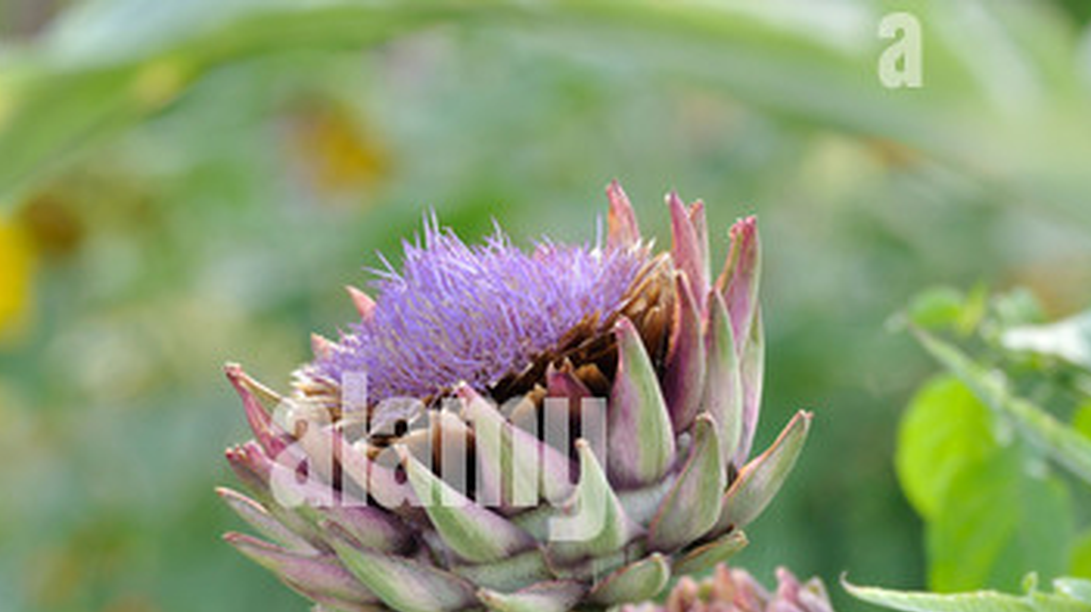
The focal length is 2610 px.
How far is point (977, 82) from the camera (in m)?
0.595
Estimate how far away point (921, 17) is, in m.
0.604
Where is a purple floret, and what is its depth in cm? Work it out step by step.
Pixel: (474, 312)
Edge pixels: (309, 371), (644, 256)
Size in pixels = sqrt((644 - 309)^2 + (371 - 256)^2) = 354 px
True size: about 7.2 cm
Depth = focal length * true size / size in pixels = 2610 * 7.2 / 354 = 53.1 cm
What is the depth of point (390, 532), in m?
0.511
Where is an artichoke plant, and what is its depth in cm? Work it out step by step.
Pixel: (514, 439)
Edge pixels: (247, 551), (763, 327)
Size in pixels = sqrt((763 - 247)^2 + (551 - 327)^2) = 563 px
True size: about 11.1 cm
Depth = focal length * true size / size in pixels = 2610 * 11.1 / 563 = 51.5 cm
